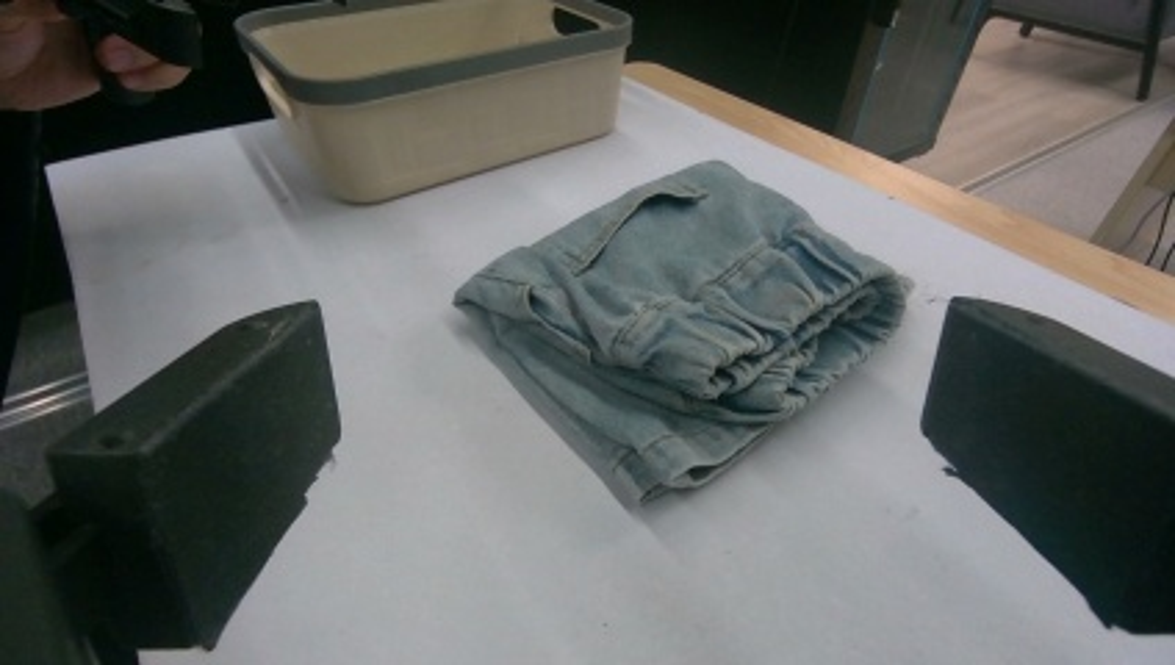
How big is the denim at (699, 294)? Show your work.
True span: about 16.6 cm
Edges: (544, 415), (805, 213)
Span in the image = sqrt((805 - 544)^2 + (415 - 213)^2) = 330 px
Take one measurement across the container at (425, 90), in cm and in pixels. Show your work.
True span: about 26.0 cm
Edges: (270, 101), (616, 101)
Span in the image = 616 - 270 = 346 px
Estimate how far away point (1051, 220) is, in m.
1.795
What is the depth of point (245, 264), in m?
0.372
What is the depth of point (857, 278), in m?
0.266
